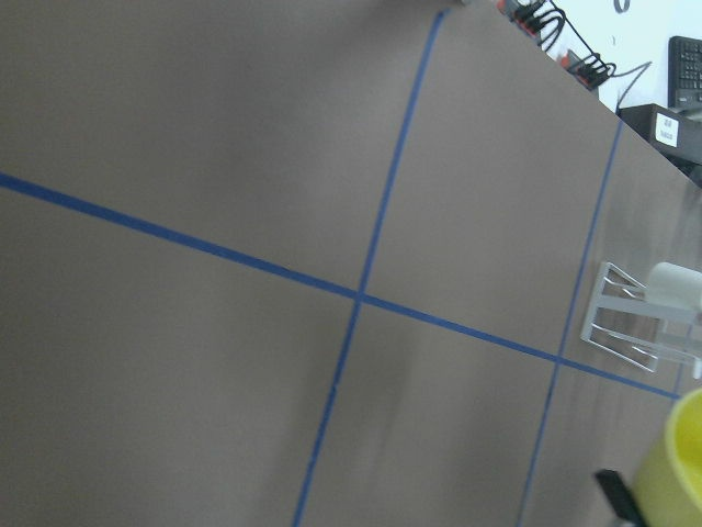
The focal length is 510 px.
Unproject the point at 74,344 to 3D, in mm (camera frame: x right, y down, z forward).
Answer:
(-224, 63, 410)

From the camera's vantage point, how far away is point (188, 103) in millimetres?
450

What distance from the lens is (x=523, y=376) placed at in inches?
26.49

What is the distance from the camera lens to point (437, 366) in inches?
23.57

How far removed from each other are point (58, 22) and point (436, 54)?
0.380 metres

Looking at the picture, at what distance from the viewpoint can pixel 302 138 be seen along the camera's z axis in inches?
19.88

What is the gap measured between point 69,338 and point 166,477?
5.80 inches

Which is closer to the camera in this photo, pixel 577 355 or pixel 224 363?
pixel 224 363

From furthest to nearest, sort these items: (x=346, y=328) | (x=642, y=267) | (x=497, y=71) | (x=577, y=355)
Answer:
(x=642, y=267) → (x=577, y=355) → (x=497, y=71) → (x=346, y=328)

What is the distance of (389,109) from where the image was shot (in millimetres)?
556

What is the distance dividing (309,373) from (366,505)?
6.54 inches

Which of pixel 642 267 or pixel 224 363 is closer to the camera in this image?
pixel 224 363

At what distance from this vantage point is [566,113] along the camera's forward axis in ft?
2.304

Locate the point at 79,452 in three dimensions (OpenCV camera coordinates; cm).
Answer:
(-22.1, 15.2, 41.4)

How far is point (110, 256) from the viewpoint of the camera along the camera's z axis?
1.384 feet

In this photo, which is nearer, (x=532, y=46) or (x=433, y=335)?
(x=433, y=335)

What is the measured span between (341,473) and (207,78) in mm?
412

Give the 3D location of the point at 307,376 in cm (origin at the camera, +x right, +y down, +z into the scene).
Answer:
(-4.4, 11.0, 51.5)

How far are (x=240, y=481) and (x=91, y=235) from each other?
261 millimetres

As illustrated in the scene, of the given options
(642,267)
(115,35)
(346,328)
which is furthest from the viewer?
(642,267)

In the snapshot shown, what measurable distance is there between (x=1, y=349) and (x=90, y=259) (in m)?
0.092

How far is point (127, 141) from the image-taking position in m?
0.426

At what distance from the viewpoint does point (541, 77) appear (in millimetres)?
674
